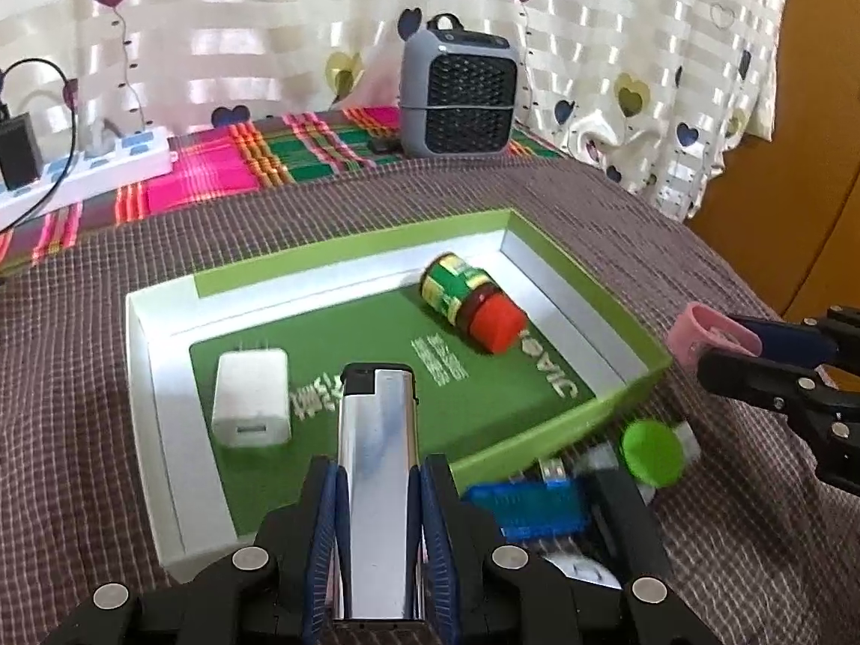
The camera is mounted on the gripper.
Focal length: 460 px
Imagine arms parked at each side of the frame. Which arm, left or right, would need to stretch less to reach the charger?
Left

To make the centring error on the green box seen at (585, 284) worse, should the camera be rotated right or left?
Left

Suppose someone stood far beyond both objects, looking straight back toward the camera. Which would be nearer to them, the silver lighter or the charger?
The charger

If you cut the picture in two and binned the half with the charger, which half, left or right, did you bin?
Left

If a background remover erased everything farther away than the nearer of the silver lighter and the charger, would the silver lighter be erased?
No

